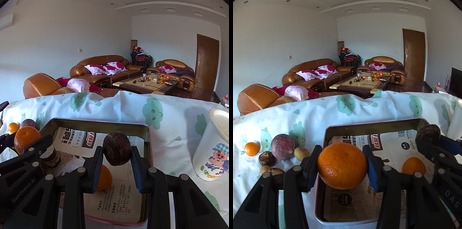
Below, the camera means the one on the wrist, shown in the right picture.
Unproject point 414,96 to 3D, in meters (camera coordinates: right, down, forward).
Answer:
(0.170, -0.048, 0.235)

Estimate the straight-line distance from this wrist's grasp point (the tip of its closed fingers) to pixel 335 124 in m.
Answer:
0.092

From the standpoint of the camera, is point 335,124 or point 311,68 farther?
point 311,68

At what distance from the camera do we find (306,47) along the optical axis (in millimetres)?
2566

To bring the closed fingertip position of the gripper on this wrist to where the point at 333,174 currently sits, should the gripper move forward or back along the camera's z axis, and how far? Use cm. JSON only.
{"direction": "back", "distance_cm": 5.4}

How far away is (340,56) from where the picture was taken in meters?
3.767

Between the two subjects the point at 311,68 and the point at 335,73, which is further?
the point at 335,73

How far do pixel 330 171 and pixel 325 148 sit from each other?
0.023 m

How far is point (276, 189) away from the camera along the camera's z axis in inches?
2.13

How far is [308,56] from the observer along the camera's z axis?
272.1 cm

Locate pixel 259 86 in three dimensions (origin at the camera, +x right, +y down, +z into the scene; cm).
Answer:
(-100.8, -34.9, 90.2)

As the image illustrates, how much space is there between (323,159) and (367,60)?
4.103 meters

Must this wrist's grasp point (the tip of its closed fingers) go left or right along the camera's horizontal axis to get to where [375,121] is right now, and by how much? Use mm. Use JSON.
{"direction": "right", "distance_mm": 57}

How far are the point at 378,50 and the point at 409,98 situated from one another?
4235 mm

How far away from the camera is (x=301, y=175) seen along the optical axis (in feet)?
0.220

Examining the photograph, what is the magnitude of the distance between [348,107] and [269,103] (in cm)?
99.6

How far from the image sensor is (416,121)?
7.59 inches

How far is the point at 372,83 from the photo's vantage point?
1634 millimetres

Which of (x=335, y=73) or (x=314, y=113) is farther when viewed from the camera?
(x=335, y=73)

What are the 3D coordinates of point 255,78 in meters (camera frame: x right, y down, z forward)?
(-1.873, -0.793, 1.538)

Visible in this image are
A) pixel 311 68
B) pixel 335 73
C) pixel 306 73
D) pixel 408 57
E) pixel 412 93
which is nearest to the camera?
pixel 412 93

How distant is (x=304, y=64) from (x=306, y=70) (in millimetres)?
432

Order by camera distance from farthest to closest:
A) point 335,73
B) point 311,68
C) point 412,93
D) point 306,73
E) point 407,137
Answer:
point 335,73
point 311,68
point 306,73
point 412,93
point 407,137

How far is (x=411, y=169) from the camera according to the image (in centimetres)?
11.6

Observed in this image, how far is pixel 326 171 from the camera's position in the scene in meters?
0.077

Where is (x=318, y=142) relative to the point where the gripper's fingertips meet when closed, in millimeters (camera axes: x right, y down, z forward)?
(-52, 15, 79)

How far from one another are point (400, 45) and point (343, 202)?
4531mm
